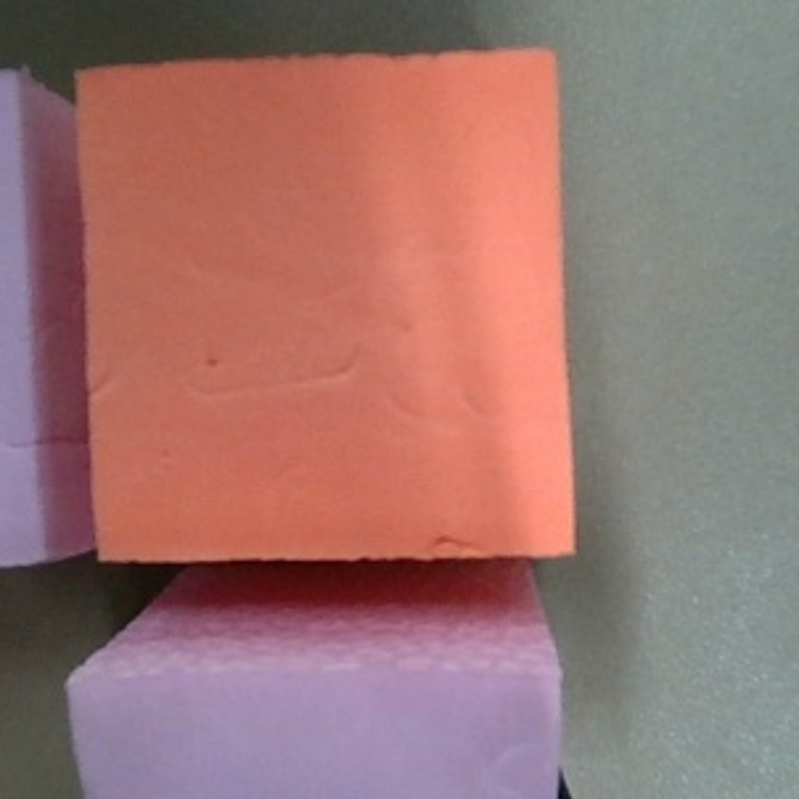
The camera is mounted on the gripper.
The breadth of the orange block at (321, 236) is about 57 millimeters.
Relative to the camera, the orange block at (321, 236) sits at a depth of 122 millimeters.
